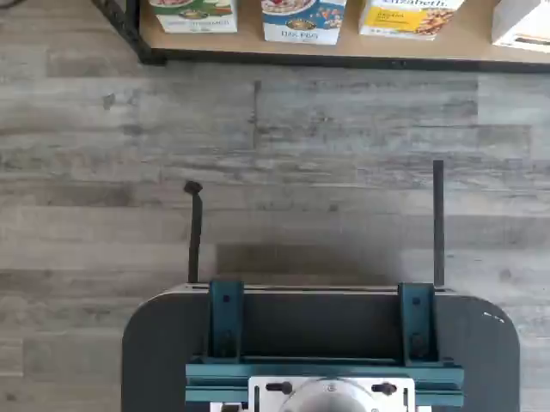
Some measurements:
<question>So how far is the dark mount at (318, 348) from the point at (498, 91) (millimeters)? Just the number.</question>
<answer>628</answer>
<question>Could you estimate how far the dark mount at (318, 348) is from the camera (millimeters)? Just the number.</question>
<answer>663</answer>
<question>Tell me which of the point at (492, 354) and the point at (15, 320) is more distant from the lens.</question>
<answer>point at (15, 320)</answer>
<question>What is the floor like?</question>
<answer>Grey wood-look planks</answer>
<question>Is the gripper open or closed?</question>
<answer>The gripper appears to be open, with its two dark fingers set wide apart.</answer>
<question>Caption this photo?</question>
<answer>A robot's wrist camera looks down at a wood-look floor beside a shelf of food boxes.</answer>
